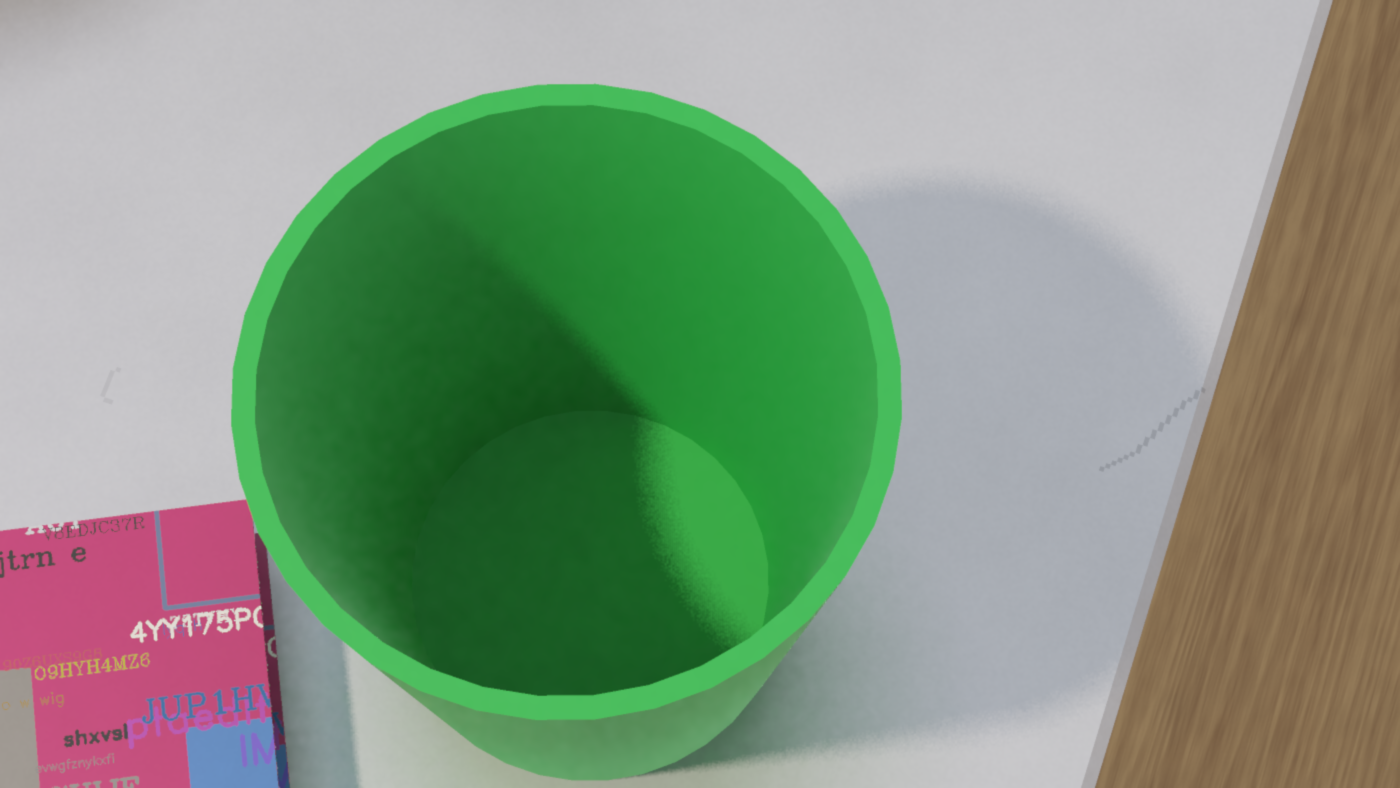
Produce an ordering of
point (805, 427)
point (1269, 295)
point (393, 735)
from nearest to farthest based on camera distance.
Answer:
1. point (805, 427)
2. point (393, 735)
3. point (1269, 295)

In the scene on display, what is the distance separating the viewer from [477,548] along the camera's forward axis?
21.10 inches

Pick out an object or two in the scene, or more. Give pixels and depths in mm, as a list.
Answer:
- cup (568,418): 542 mm

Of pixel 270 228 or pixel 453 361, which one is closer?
pixel 453 361

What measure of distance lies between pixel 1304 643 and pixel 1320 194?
179mm

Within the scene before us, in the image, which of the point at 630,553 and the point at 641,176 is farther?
the point at 630,553

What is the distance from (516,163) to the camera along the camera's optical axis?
0.48 m

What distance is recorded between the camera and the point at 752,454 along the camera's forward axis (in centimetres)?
52.6

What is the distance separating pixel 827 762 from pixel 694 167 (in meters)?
0.10

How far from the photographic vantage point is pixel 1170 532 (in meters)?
0.54

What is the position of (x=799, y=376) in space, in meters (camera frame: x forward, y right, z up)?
(0.492, 0.014, 0.002)

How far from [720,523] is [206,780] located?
8.5 cm

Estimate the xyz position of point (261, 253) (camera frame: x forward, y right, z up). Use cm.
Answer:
(55.5, -6.7, 2.2)

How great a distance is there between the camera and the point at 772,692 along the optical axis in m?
0.53

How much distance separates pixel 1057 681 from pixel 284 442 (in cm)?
13.2

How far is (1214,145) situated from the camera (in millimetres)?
560

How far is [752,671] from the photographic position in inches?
17.75

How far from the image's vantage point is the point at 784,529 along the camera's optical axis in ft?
1.71
